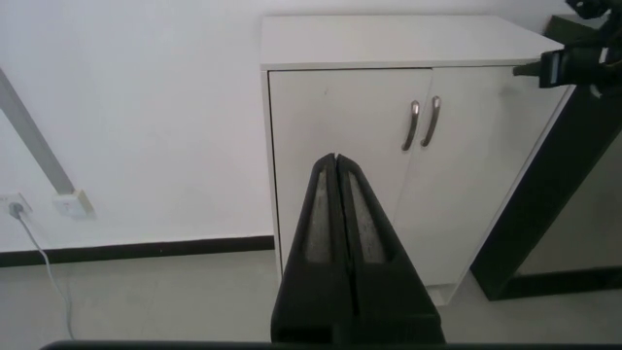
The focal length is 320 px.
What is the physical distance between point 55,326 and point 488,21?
138.2 centimetres

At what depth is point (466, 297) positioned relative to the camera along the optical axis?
102.2 centimetres

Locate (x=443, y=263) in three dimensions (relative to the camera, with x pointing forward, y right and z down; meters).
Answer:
(0.824, 0.354, 0.222)

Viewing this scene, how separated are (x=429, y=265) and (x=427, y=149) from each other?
394 mm

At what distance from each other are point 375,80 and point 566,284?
1.064 metres

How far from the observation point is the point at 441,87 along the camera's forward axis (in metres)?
0.487

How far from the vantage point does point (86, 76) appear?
0.687 meters

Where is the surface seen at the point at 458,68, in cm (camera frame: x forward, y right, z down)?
(47.0, 22.4, -16.6)

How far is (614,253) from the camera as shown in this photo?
941mm

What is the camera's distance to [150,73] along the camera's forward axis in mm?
698

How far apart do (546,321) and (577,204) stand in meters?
0.482

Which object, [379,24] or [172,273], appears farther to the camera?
[172,273]

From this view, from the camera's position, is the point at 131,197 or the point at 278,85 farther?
the point at 131,197

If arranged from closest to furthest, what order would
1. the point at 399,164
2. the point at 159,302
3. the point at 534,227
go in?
the point at 399,164, the point at 534,227, the point at 159,302

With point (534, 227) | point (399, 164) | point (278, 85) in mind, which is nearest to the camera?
point (278, 85)

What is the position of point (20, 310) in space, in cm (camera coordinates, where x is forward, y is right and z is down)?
(95.4, -87.1, 39.8)

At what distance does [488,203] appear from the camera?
2.242ft

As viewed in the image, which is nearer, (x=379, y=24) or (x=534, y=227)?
(x=379, y=24)

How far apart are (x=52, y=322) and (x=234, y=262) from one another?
21.51 inches

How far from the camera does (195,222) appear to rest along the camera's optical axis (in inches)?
39.71

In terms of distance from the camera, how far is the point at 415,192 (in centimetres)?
62.9

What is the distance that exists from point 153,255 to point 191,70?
677mm

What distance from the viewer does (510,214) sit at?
862 mm
